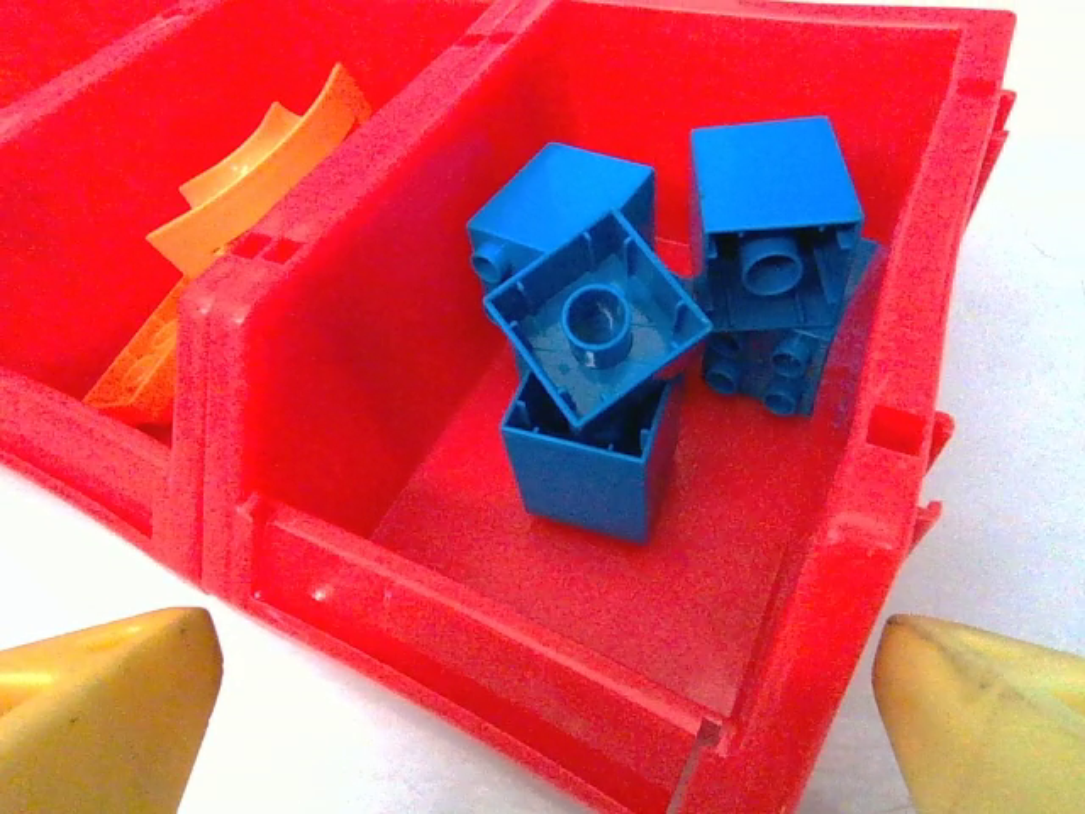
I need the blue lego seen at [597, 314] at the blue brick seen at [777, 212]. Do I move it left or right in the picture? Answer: right
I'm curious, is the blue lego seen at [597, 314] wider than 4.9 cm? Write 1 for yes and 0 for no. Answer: 0
